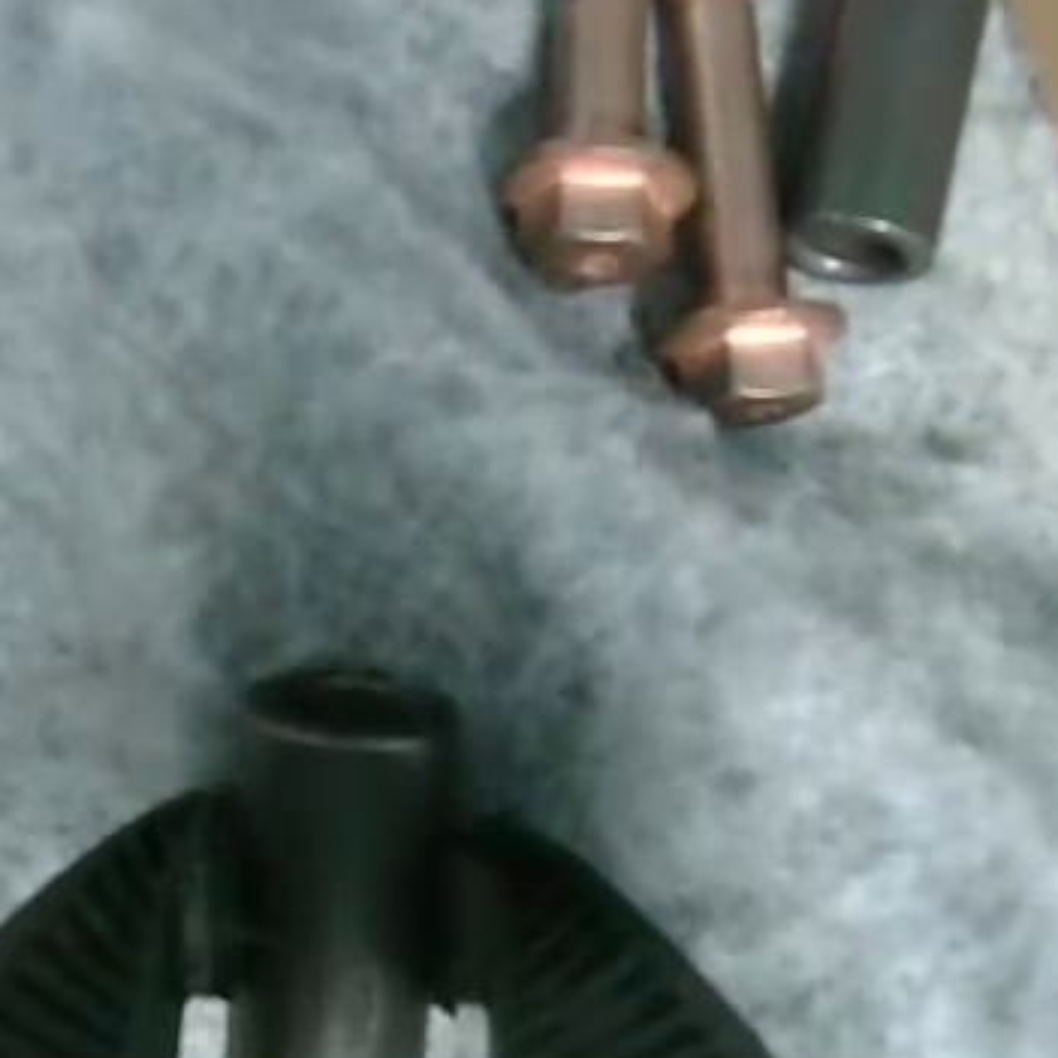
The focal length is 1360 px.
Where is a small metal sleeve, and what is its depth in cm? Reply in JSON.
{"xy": [881, 134], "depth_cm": 14.7}
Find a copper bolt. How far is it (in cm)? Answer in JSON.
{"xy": [601, 194], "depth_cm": 14.2}
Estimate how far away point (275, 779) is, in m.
0.115
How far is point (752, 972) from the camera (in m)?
0.153
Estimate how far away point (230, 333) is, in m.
0.145
